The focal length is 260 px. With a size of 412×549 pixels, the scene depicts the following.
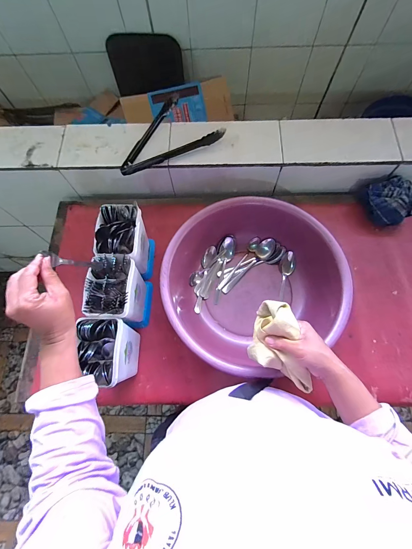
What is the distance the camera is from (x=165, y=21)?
1.205 meters

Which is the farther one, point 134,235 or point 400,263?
point 400,263

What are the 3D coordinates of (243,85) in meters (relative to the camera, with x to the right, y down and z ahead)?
(0.213, -1.077, 1.480)

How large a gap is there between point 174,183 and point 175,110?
730 mm

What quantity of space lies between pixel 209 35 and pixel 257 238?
119.8 cm

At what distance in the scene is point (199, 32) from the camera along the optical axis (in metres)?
1.248

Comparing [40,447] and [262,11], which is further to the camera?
[262,11]

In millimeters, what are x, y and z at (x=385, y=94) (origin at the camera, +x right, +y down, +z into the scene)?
(1030, -1032, 1485)

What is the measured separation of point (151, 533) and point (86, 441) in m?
0.172

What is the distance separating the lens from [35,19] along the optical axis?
1.225 metres

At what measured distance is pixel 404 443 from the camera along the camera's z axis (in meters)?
0.339

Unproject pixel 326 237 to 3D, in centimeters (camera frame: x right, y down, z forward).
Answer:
(26.6, -8.1, 57.0)

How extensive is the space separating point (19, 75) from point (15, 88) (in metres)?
0.090

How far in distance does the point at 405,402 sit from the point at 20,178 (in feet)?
4.907

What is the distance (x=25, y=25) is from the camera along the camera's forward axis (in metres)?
1.252

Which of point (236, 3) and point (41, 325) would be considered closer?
point (41, 325)

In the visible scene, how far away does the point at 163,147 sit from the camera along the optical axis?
702 millimetres

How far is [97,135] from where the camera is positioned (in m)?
0.715

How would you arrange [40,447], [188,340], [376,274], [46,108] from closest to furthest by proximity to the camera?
[40,447], [188,340], [376,274], [46,108]

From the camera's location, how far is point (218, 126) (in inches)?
27.03

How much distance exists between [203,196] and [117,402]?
1.970 ft

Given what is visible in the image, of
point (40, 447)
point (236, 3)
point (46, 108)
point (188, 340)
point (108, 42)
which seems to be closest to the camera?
point (40, 447)

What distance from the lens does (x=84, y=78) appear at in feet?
4.657
